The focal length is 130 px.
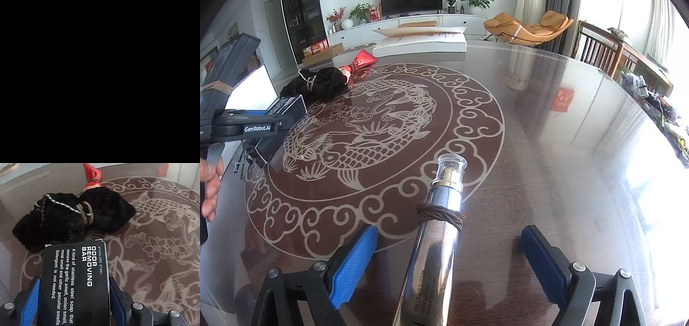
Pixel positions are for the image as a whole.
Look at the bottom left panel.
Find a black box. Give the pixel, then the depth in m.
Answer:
[74, 299], 0.096 m

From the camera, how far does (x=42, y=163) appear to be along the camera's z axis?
5.218 feet

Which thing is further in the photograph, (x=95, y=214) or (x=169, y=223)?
(x=169, y=223)

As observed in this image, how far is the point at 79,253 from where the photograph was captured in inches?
4.68

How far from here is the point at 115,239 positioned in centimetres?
18.3

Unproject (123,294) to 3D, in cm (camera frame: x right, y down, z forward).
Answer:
(1.8, 3.6, 9.4)

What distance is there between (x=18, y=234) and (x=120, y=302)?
166 millimetres

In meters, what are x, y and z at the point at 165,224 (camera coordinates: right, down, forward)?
(0.103, -0.031, 0.191)

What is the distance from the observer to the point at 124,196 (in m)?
0.23

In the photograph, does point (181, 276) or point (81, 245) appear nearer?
point (81, 245)

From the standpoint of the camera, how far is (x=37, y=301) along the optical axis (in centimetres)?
9.3

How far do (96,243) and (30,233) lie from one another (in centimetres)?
10.1

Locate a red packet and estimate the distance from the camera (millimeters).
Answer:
(93,175), 238 millimeters

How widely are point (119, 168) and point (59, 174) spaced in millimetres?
154

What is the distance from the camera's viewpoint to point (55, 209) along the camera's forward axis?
145 mm

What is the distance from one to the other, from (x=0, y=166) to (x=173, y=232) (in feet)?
9.72

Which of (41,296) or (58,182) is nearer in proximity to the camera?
(41,296)

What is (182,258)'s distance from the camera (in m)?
0.16

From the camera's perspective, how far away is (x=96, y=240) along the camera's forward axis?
12.5 cm
